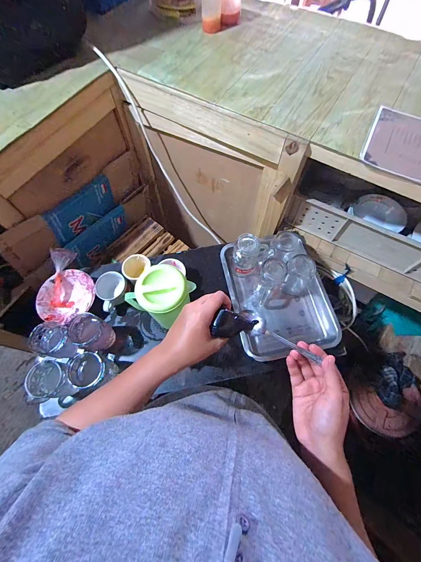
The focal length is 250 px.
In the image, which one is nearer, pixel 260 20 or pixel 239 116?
pixel 239 116

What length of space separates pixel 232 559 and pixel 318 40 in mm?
1120

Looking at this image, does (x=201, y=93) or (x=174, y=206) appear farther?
(x=174, y=206)

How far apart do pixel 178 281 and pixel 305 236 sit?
531mm

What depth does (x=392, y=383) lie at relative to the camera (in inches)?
38.87

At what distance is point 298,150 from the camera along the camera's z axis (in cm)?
58.9

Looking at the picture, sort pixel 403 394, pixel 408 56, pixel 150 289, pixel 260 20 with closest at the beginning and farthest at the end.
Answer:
pixel 150 289
pixel 408 56
pixel 260 20
pixel 403 394

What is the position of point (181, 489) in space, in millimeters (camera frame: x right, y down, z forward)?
(-24, 170, 207)

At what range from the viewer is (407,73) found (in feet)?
2.22

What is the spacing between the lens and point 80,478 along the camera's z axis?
0.21 metres

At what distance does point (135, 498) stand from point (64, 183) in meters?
0.82

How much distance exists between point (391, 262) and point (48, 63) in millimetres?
1157

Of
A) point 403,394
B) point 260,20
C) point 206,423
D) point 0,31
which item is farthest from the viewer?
point 403,394

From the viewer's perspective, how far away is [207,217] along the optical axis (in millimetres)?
1045

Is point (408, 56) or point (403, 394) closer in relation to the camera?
point (408, 56)

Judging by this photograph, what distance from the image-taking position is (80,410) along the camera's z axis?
38.1cm

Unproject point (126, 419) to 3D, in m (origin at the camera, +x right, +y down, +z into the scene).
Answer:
(-0.091, 0.150, 0.273)

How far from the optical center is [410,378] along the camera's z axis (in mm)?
1045

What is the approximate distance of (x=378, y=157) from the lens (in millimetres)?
554

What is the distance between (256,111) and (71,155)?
21.17 inches

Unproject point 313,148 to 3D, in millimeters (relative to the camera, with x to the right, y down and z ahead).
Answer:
(239, -307, 585)

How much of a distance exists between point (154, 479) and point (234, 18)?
3.729 ft

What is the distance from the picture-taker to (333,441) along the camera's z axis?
309 millimetres
